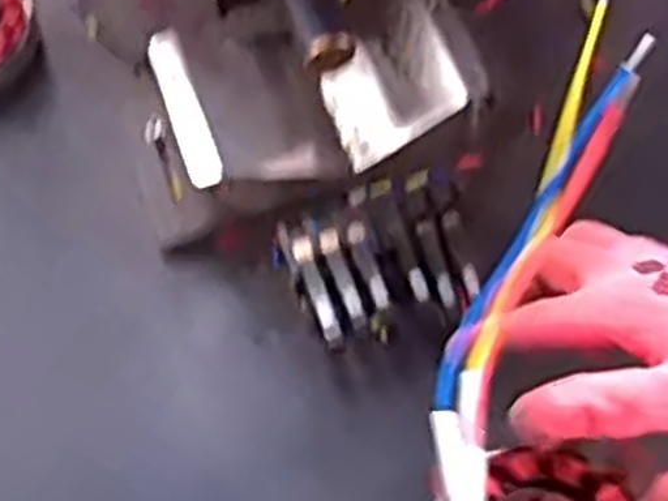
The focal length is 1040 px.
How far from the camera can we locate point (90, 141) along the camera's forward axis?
0.692 meters

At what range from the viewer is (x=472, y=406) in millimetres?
367

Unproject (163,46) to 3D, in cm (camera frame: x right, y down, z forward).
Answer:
(-9.8, -11.8, 62.3)

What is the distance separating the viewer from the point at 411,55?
634 millimetres

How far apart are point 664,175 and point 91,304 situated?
1.235 feet

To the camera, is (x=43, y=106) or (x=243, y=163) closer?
(x=243, y=163)

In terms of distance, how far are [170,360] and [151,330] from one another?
22mm

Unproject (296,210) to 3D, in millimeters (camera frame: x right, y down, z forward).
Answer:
(-22, -24, 647)

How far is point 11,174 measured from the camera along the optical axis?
2.229 feet

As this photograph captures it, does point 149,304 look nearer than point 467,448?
No

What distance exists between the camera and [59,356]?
25.36 inches

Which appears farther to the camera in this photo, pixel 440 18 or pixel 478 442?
pixel 440 18

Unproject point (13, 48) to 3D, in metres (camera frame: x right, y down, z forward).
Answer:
(-0.199, -0.126, 0.681)

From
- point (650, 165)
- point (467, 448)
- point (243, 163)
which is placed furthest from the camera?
point (650, 165)

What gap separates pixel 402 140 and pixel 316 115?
0.061 metres

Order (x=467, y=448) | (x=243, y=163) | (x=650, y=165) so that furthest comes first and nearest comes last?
(x=650, y=165)
(x=243, y=163)
(x=467, y=448)

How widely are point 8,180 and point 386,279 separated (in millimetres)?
252

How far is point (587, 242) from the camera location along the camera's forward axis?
41.5 centimetres

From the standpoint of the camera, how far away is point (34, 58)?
2.280 feet

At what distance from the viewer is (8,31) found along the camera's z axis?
68.2 cm

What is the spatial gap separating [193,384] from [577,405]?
0.344m

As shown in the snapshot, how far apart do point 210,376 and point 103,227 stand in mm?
116

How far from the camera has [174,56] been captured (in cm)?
62.2
